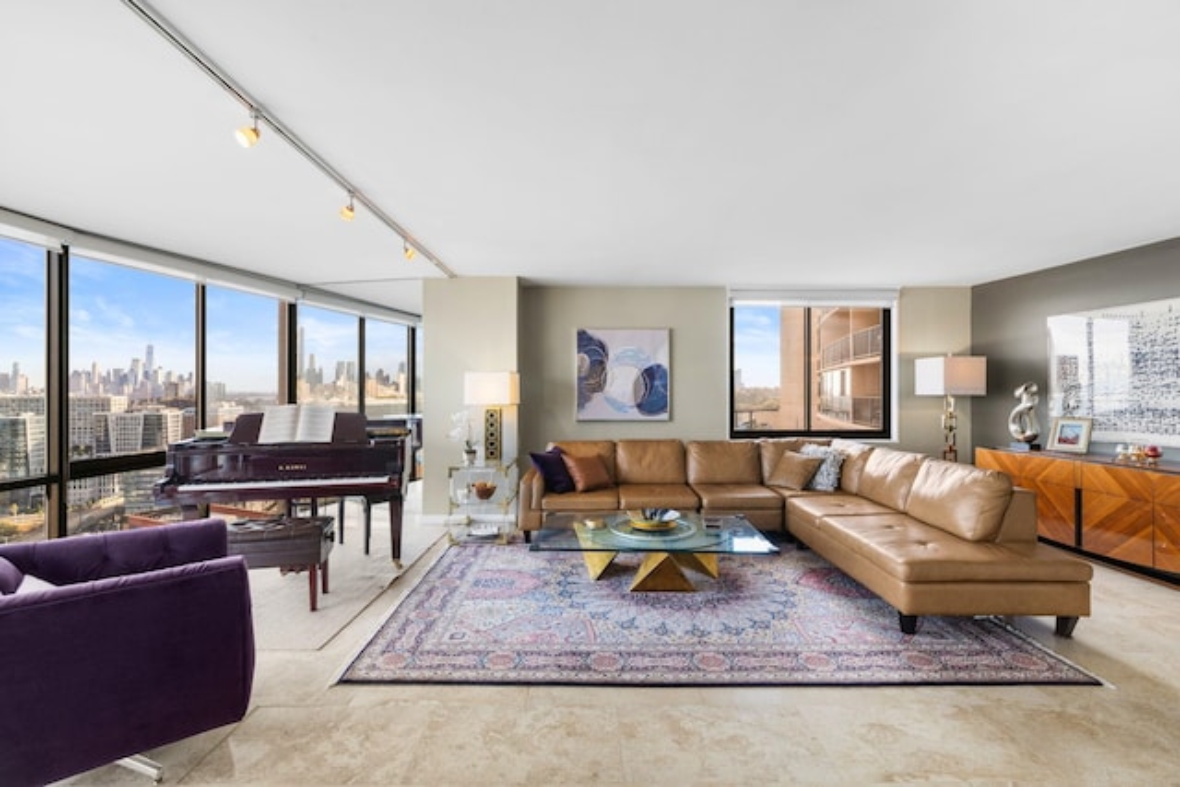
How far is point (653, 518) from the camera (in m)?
3.345
